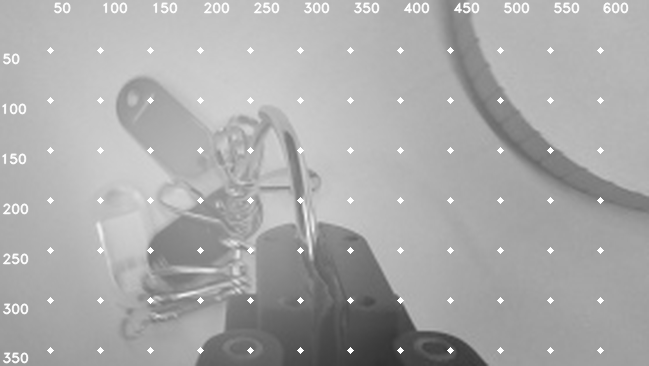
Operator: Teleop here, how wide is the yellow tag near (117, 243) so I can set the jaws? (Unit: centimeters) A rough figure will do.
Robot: about 2 centimetres
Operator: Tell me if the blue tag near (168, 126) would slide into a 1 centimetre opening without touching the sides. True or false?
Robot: false
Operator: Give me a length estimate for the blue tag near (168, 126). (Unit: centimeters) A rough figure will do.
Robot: about 5 centimetres
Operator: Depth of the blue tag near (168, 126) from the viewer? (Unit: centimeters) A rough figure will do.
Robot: about 19 centimetres
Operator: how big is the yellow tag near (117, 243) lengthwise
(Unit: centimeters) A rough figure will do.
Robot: about 5 centimetres
